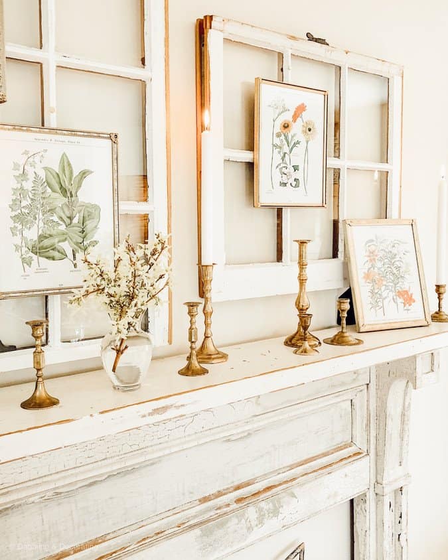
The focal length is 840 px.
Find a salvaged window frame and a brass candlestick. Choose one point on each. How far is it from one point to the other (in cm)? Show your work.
Salvaged window frame: pixel (212, 101), depth: about 160.8 cm
Brass candlestick: pixel (301, 298), depth: about 170.9 cm
Gap in the image plane: about 42.1 cm
Depth gap = 170.9 - 160.8 = 10.1 cm
Distance = sqrt(gap in the image plane^2 + depth gap^2) = sqrt(42.1^2 + 10.1^2) = 43.3 cm
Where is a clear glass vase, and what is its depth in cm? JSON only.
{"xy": [127, 359], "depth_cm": 141.0}
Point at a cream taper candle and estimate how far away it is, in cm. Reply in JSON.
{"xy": [207, 195], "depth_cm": 154.6}
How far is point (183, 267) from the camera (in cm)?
162.9
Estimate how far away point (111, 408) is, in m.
1.350
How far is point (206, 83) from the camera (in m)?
1.602
